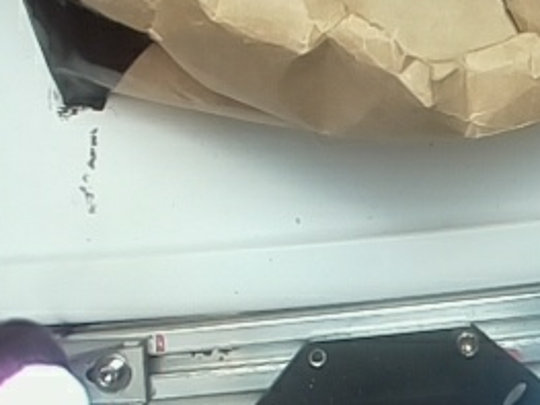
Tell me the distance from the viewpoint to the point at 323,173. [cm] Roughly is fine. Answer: 32
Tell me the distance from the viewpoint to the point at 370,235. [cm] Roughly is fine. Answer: 32
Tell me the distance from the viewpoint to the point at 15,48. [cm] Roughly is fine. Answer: 33
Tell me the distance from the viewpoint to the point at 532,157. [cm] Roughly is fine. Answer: 31
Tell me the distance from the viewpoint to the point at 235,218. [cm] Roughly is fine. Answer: 32
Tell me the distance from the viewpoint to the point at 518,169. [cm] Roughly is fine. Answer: 31
